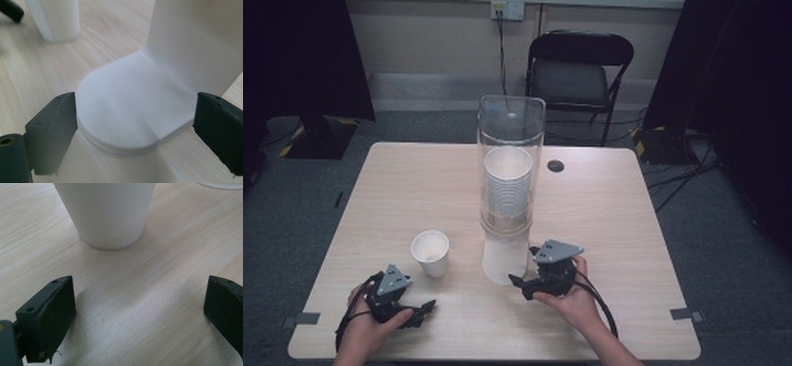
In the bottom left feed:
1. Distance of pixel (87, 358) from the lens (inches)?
3.8 inches
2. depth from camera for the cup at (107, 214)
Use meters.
0.098 meters
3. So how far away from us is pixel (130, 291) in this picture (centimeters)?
11.6 centimeters
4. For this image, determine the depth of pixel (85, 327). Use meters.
0.107 meters
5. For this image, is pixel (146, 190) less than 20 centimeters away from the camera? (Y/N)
Y
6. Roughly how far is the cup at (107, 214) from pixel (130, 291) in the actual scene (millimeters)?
53 millimeters
